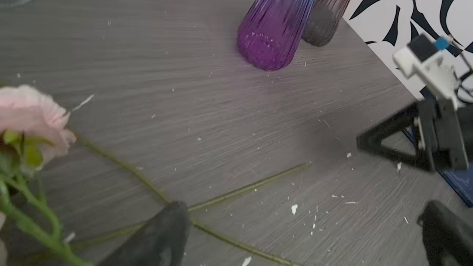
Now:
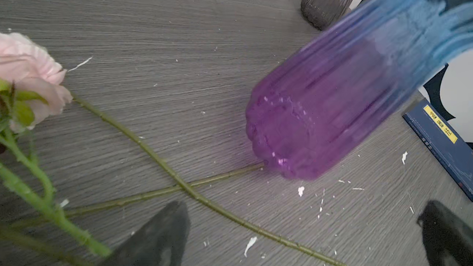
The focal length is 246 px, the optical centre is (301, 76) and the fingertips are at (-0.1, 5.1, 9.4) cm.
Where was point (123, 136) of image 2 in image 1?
[123, 170]
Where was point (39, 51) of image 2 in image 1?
[45, 100]
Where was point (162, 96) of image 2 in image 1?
[159, 127]
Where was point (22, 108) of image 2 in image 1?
[31, 151]
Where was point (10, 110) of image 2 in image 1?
[21, 156]
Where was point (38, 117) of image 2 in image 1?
[46, 158]
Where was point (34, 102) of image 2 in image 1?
[42, 145]
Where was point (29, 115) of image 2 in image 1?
[38, 157]
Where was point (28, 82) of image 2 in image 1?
[36, 130]
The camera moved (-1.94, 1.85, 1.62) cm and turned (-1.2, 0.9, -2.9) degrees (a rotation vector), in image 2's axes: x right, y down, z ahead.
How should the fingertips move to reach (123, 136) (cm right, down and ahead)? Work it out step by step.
Match in image 1: (123, 170)
Lens distortion: small, but non-square pixels can throw off triangulation
Depth by eye ≈ 20.7 cm
Right of the camera ≈ -15.1 cm
Down from the camera ≈ 4.8 cm
Offset = (right, down, depth) - fingertips = (-15.1, 4.8, 20.7) - (-0.1, 5.1, 9.4) = (-15.0, -0.3, 11.3) cm
If I closed now, would that point be between the fingertips? no
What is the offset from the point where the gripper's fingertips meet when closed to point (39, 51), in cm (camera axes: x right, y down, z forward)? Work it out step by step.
Match in image 1: (45, 100)
Lens distortion: small, but non-square pixels can throw off triangulation
Depth by eye ≈ 16.5 cm
Right of the camera = (x - centre x) · depth / focal length = (39 - 301) · 16.5 / 246 = -17.6 cm
Down from the camera = (y - centre y) · depth / focal length = (51 - 76) · 16.5 / 246 = -1.7 cm
Offset = (right, down, depth) - fingertips = (-17.6, -1.7, 16.5) - (-0.1, 5.1, 9.4) = (-17.5, -6.8, 7.1) cm
If I closed now, would that point be between the fingertips? no
